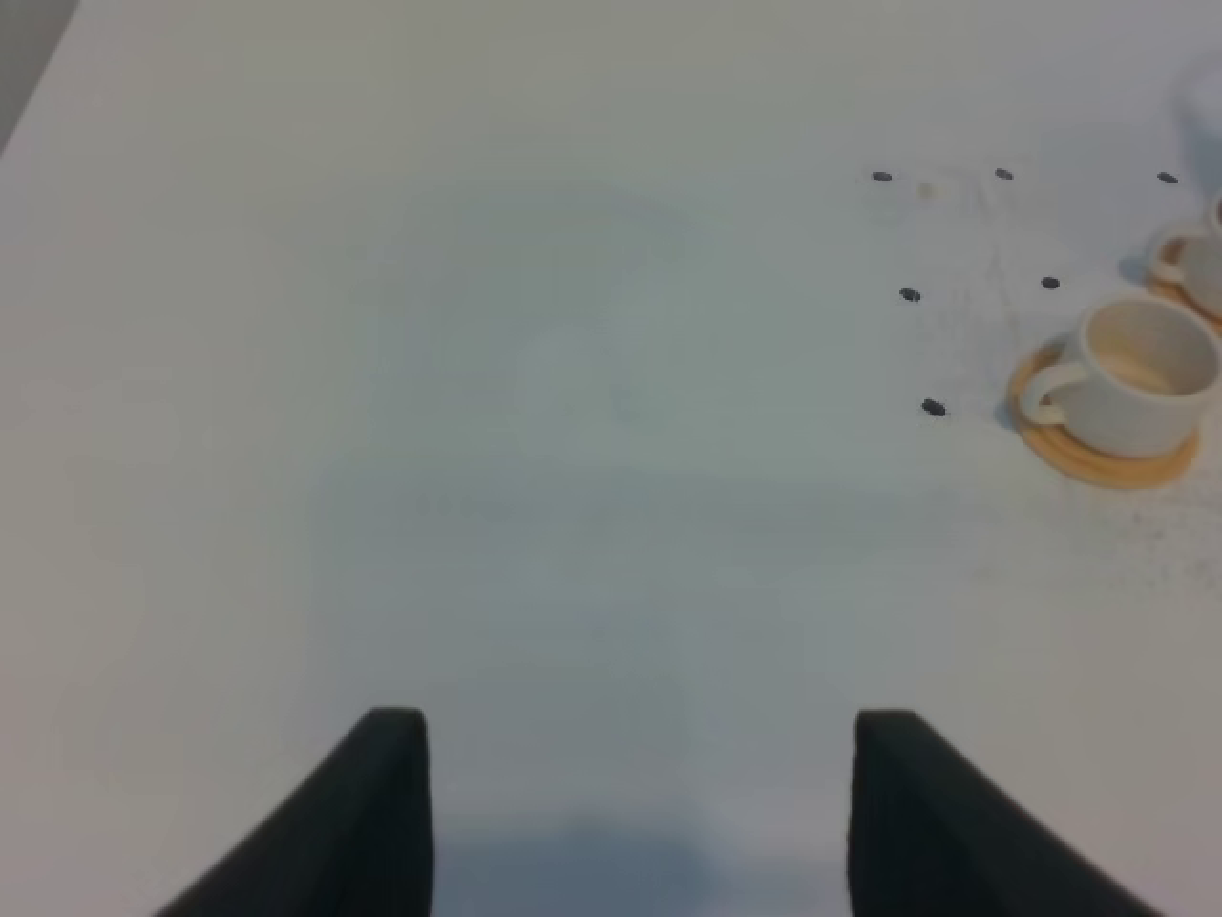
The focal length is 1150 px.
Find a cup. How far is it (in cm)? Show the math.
Pixel: (1131, 386)
Endpoints: (1088, 446), (1171, 302)
Size in pixels = √((1171 − 1088)² + (446 − 302)²) = 166 px
Actual size ≈ 5.6 cm
Depth = focal length × actual size ÷ size in pixels = 1150 × 5.6 ÷ 166 = 38.8 cm
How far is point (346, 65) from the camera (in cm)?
54.4
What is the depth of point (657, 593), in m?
0.369
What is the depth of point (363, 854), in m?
0.095
